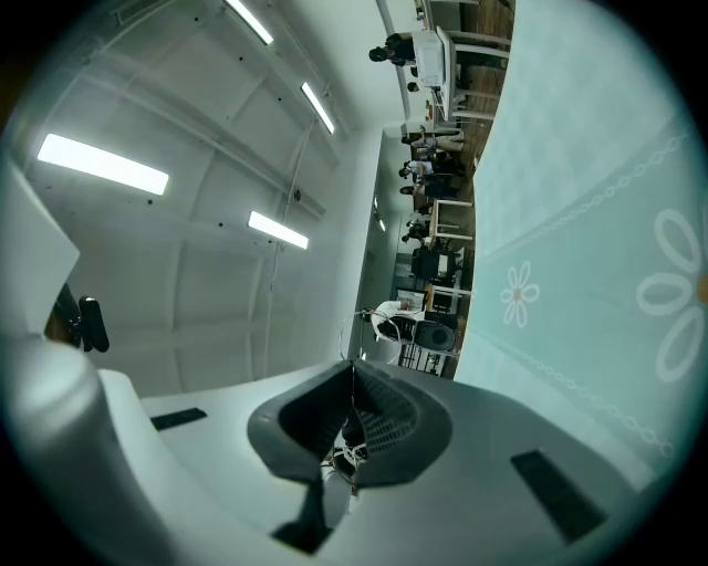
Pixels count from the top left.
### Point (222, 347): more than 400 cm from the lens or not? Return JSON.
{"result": false}

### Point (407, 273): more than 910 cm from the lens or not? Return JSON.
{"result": false}

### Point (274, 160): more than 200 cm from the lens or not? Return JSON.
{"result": true}

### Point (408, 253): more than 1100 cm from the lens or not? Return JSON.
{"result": false}

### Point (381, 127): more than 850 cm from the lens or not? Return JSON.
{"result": false}

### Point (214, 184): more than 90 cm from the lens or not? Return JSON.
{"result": true}

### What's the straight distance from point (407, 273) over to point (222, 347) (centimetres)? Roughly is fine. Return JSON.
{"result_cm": 539}

